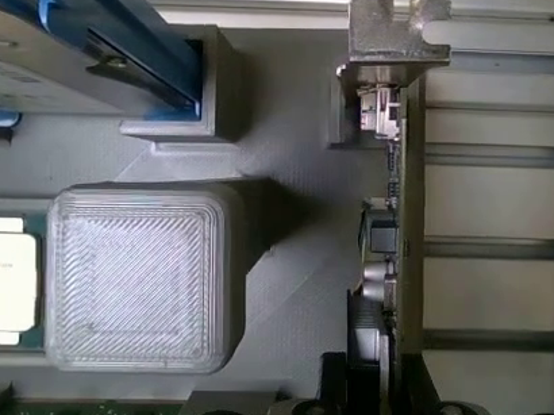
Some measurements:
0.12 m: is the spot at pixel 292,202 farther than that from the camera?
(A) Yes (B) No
A

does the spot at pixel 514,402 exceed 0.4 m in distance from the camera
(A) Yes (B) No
B

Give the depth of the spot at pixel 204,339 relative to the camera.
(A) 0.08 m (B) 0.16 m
A

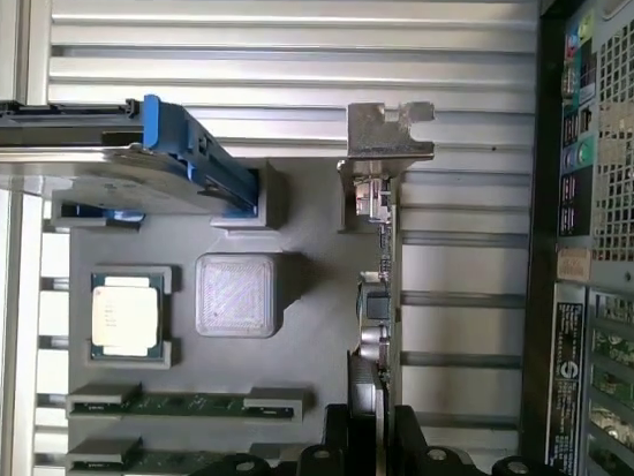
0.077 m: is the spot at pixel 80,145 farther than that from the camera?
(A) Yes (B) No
A

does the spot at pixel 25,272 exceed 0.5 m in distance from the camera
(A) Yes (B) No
B

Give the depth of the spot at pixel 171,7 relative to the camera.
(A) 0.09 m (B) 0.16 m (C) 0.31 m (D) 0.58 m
C

